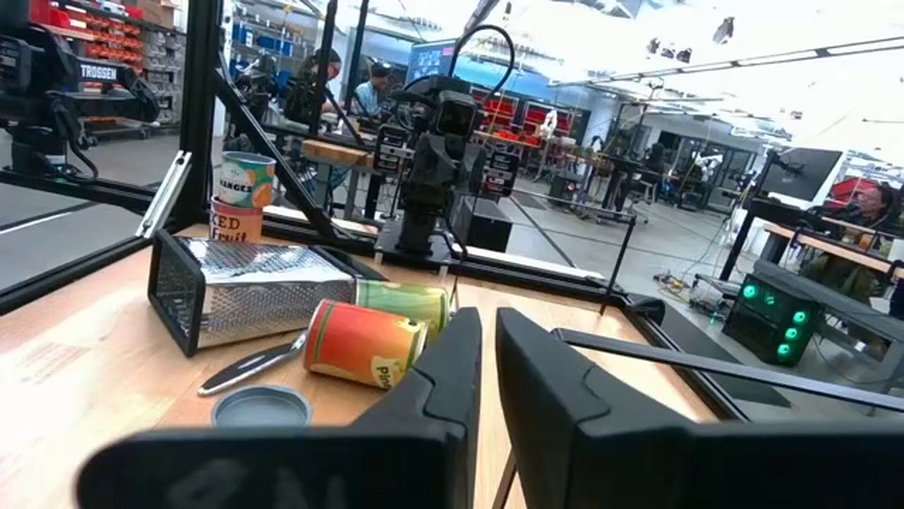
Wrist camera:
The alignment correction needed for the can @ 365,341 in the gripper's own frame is 8.4 centimeters left and 15.3 centimeters down.
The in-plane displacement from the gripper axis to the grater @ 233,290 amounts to 21.1 centimeters left and 12.4 centimeters down.
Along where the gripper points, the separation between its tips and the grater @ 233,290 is 29.0 centimeters.
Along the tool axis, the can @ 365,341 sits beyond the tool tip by 25.0 centimeters.
